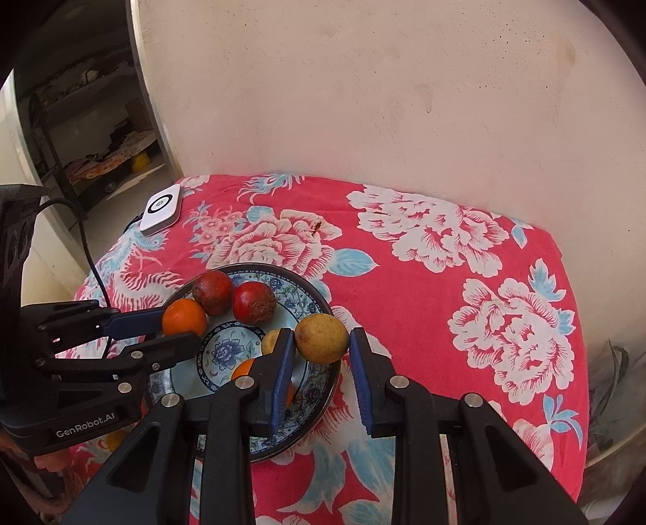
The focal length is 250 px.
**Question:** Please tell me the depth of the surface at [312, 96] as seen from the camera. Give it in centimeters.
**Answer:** 21.4 centimeters

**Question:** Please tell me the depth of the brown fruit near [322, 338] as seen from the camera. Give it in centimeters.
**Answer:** 11.2 centimeters

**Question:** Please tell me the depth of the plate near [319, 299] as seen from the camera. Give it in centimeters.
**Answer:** 16.6 centimeters

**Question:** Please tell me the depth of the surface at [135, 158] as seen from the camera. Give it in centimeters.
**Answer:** 193.9 centimeters

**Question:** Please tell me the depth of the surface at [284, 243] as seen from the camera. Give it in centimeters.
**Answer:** 22.3 centimeters

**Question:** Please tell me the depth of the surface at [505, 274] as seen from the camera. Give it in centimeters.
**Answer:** 18.2 centimeters

